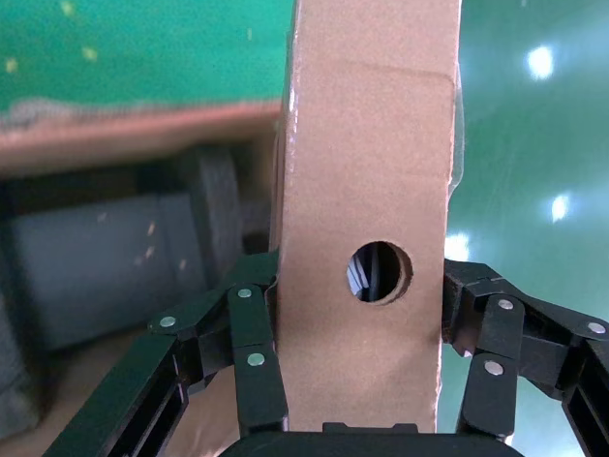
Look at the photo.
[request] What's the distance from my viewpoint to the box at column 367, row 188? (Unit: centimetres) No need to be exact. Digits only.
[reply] 12
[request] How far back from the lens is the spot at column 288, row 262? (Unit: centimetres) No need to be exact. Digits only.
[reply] 12
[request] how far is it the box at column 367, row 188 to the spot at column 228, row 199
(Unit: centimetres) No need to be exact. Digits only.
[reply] 40
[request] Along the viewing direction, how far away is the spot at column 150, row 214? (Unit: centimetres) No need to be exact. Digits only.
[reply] 54
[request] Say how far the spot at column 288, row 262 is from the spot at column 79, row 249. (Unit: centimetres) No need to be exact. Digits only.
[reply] 47
